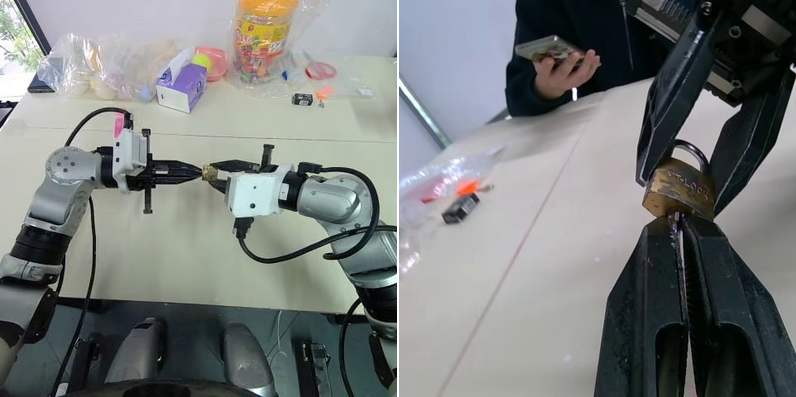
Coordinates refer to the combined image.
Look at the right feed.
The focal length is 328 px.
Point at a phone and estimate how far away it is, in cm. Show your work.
Position in the image: (550, 46)
Opposite edges: (515, 50), (575, 46)
Apparent span = sqrt((575 - 515)^2 + (50 - 46)^2) = 60 px
Real span: about 9.3 cm
Depth = focal length * real span / apparent span = 328 * 9.3 / 60 = 50.8 cm
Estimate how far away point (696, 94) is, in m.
0.114
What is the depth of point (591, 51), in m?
0.550
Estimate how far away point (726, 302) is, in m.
0.061
